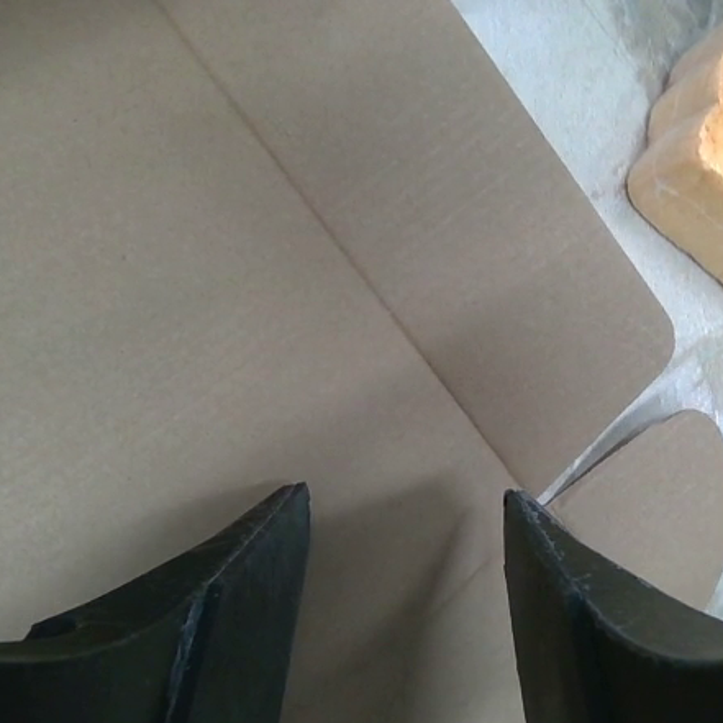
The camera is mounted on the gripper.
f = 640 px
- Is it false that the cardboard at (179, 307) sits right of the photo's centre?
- Yes.
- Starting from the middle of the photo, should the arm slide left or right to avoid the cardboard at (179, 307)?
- Right.
